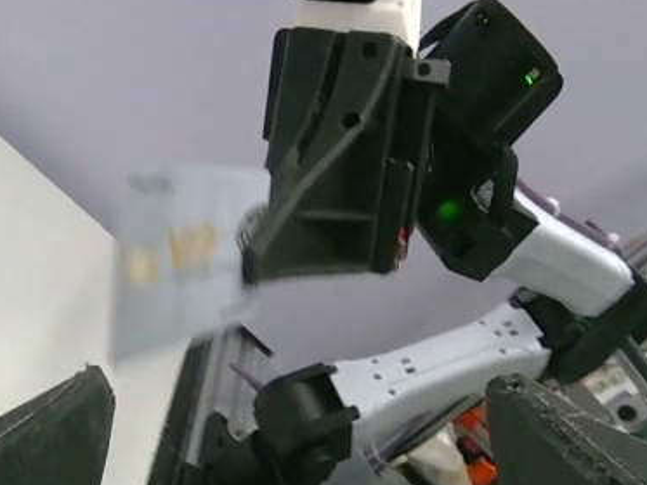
- Range to the spot at pixel (599,161) in cm? Answer in a sentence.
- Relative to the camera, the spot at pixel (599,161) sits at a depth of 82.0 centimetres.
- Roughly how far is the spot at pixel (391,0) from the spot at pixel (599,161) in the actual scene in cm? Answer in a sentence.
- The vector from the spot at pixel (391,0) to the spot at pixel (599,161) has a length of 57.9 centimetres.
- Can you tell how much farther the camera is from the spot at pixel (14,203) than from the spot at pixel (391,0) in cm? Answer in a sentence.
- The depth offset of the spot at pixel (14,203) relative to the spot at pixel (391,0) is 35.6 centimetres.
- The spot at pixel (528,324) from the spot at pixel (545,170), distance in cm? Answer in a sentence.
- The vector from the spot at pixel (528,324) to the spot at pixel (545,170) has a length of 28.1 centimetres.
- Tell me which of the spot at pixel (203,84) and the spot at pixel (528,324) is more distant from the lens. Answer in a sentence.
- Of the spot at pixel (203,84) and the spot at pixel (528,324), the more distant from the viewpoint is the spot at pixel (203,84).
- Calculate the distance from the spot at pixel (333,397) to the spot at pixel (203,84). Answer in cm. Answer in a sentence.
- The spot at pixel (333,397) and the spot at pixel (203,84) are 40.2 centimetres apart.
- Report the depth value at the spot at pixel (545,170). Answer in cm. Answer in a sentence.
- The camera depth at the spot at pixel (545,170) is 82.1 centimetres.
